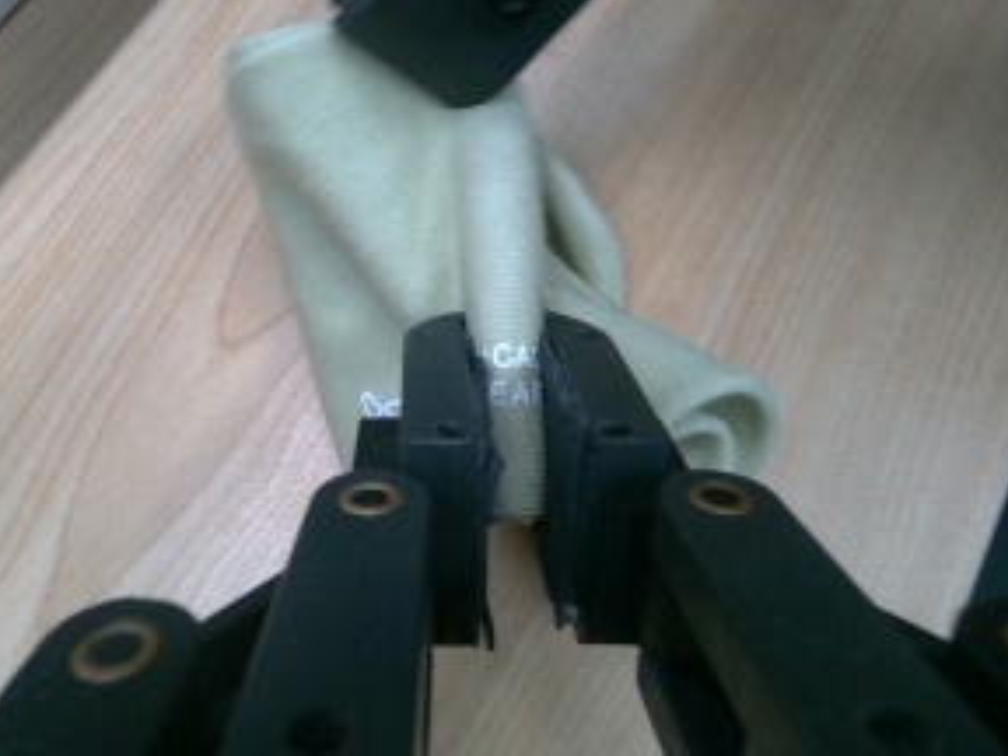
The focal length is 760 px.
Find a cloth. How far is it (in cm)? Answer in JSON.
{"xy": [435, 218], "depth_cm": 9.7}
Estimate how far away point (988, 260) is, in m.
0.142
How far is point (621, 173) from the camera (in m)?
0.150
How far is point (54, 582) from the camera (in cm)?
12.8
